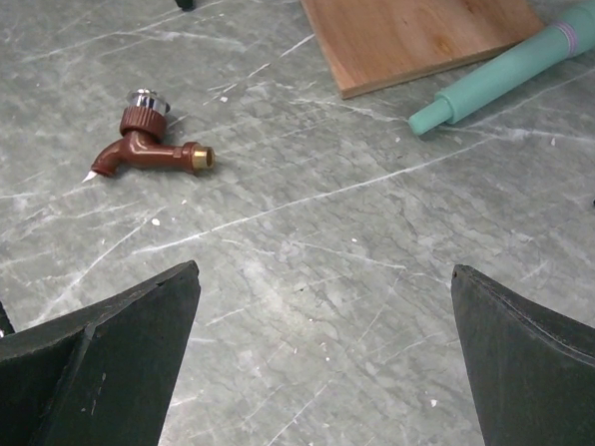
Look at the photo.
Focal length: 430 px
Does point (558, 169) appear closer to the camera than point (358, 381) in this picture? Yes or no? no
What's the z-distance of point (461, 416) from the camera? Answer in inches. Its depth is about 11.2 in.
What depth does the camera see point (181, 321) at? Answer in inches. Point (181, 321) sits about 5.4 in away.
Out of point (293, 298) and point (439, 28), which one is the farther away? I think point (439, 28).
